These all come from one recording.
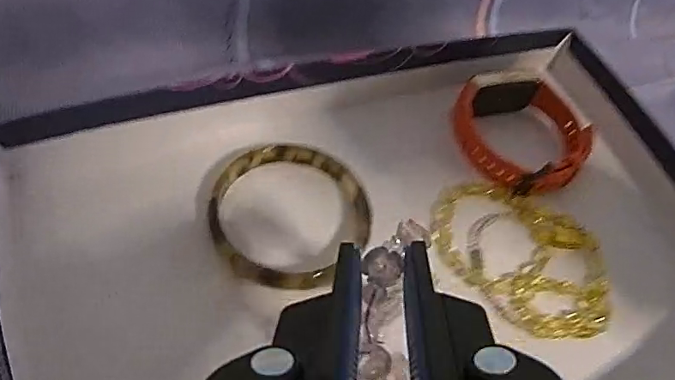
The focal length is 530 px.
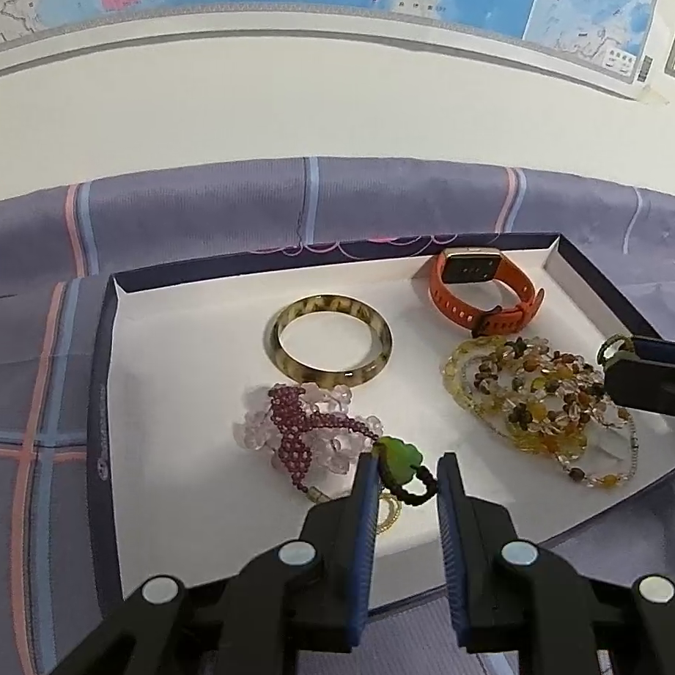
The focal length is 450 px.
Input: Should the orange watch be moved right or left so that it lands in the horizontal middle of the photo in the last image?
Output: Left
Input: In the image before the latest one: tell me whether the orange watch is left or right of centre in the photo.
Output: Right
